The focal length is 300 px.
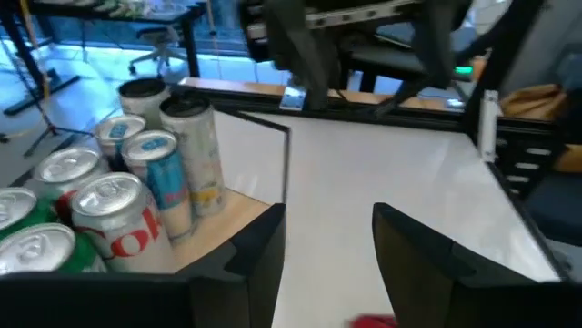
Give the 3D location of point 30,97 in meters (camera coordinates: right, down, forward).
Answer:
(-1.987, -0.528, 2.200)

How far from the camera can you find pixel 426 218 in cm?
47.4

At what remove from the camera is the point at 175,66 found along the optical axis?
273.0cm

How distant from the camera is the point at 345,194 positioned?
508 millimetres

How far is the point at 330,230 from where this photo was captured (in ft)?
1.460

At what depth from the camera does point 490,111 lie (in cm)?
62.5

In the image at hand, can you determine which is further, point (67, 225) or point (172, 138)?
point (172, 138)

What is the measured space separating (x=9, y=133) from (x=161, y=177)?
2.355m

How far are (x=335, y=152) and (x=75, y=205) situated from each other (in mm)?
453

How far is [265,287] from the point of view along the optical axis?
0.072 meters

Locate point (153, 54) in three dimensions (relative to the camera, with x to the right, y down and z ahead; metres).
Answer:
(-1.248, -1.003, 2.603)

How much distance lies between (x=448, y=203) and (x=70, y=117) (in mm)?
2469

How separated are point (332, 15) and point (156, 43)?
9.124 feet

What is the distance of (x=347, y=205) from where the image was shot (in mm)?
487

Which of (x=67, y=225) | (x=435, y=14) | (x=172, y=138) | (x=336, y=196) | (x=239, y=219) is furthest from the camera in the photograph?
(x=336, y=196)

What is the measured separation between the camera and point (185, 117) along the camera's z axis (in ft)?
0.980

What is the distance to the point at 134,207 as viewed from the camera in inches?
9.79

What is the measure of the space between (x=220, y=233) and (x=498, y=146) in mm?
684

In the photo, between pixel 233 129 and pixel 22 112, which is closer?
pixel 233 129

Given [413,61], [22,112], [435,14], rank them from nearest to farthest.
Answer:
[435,14] → [413,61] → [22,112]

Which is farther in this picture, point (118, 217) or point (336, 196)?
point (336, 196)

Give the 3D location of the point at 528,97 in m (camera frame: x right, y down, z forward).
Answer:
(0.873, -0.256, 1.080)

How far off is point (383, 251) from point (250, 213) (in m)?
0.322
